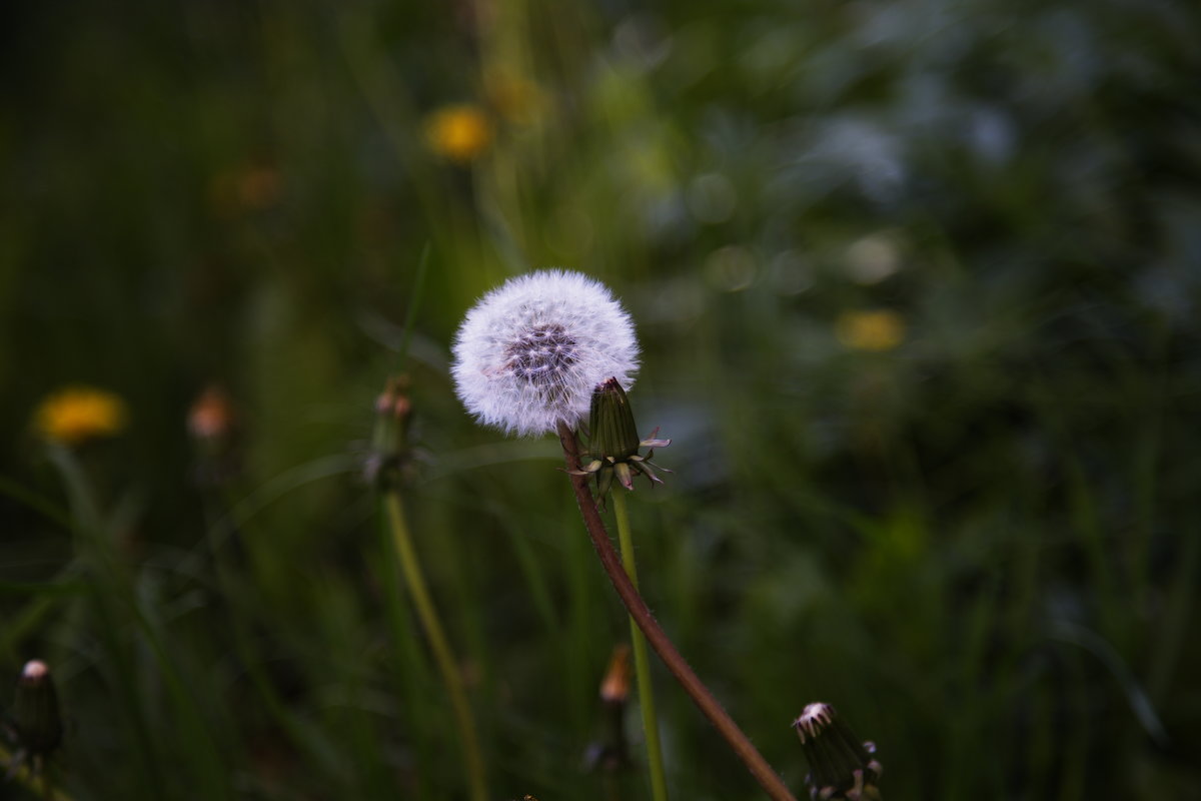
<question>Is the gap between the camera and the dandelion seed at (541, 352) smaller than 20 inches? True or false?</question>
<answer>True.</answer>
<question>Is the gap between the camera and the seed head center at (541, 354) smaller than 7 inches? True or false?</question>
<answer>False.</answer>
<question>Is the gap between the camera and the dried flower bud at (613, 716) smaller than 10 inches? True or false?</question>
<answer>False.</answer>
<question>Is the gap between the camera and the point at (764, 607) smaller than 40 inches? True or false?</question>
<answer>True.</answer>
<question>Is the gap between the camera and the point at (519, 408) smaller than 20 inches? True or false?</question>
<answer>True.</answer>
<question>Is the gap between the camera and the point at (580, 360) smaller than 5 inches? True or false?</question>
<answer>False.</answer>
